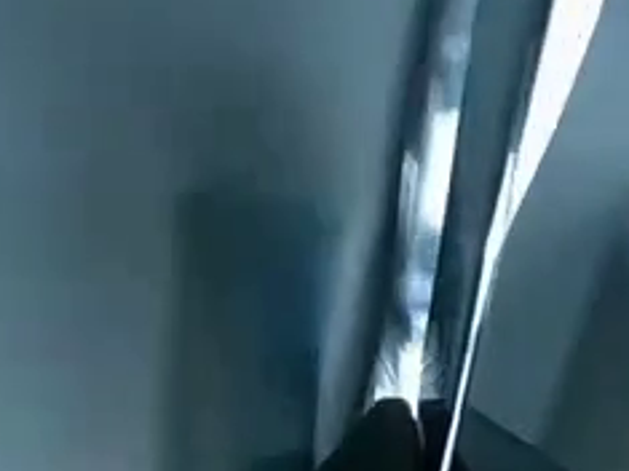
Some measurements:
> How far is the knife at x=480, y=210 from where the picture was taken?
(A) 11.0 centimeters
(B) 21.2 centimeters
A
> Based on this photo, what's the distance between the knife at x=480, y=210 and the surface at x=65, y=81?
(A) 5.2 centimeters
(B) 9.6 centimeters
A
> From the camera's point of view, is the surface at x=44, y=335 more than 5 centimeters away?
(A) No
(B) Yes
B
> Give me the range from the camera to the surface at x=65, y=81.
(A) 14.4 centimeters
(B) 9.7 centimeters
B
